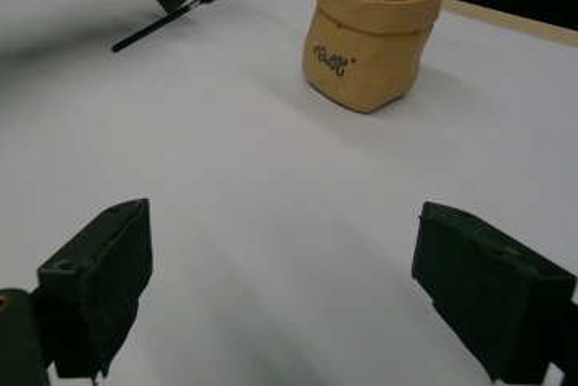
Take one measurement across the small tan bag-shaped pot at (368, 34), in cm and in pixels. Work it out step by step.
Real size ≈ 7.9 cm
Opposite edges: (304, 55), (420, 55)
Apparent size = 420 − 304 = 116 px
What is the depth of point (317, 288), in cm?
16.2
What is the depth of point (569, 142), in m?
0.221
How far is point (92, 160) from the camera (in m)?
0.233
